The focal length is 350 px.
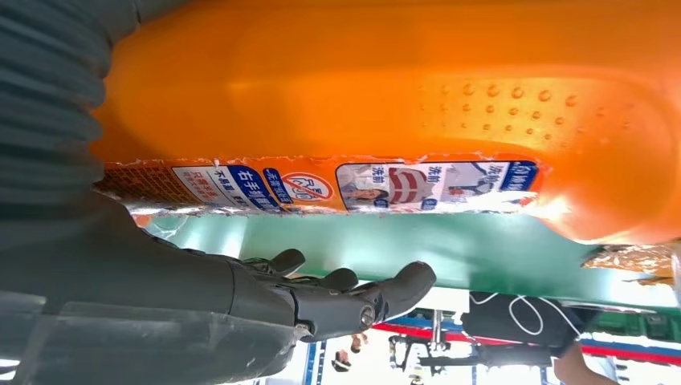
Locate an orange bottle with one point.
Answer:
(361,89)

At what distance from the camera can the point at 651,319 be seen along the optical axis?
6.109 feet

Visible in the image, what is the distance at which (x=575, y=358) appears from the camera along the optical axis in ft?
3.173
